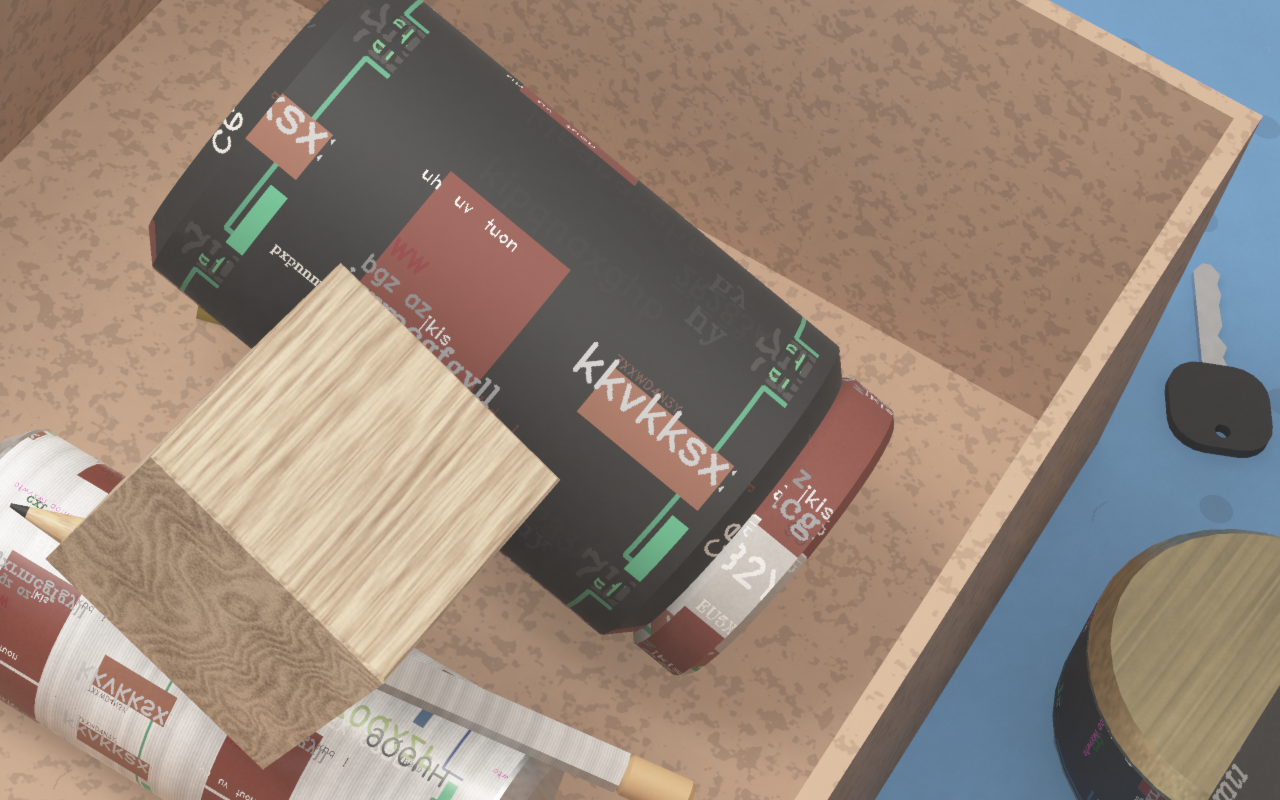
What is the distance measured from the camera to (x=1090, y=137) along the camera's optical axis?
0.80m

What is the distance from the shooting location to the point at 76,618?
717mm

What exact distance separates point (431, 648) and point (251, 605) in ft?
0.42

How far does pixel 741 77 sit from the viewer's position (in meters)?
0.84

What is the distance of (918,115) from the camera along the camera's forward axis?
81.7 cm

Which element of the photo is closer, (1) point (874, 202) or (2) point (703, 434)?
(2) point (703, 434)

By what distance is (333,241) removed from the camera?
0.73m

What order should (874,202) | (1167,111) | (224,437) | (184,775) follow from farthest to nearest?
(874,202), (1167,111), (184,775), (224,437)

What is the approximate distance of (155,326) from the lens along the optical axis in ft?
2.71

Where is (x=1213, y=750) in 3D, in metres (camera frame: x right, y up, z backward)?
(0.124, -0.076, -0.773)

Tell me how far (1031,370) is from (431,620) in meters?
0.24

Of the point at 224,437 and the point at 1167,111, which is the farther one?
the point at 1167,111

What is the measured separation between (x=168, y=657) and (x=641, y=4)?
0.735ft

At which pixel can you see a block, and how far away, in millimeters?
[305, 521], 657 millimeters

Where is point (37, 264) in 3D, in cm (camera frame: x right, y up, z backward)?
(-14.0, 3.2, -83.0)

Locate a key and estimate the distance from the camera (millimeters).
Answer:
(1216, 388), 881 millimeters

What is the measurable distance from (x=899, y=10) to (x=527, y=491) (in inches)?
6.94

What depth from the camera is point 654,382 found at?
28.97 inches

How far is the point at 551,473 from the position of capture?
2.250 feet
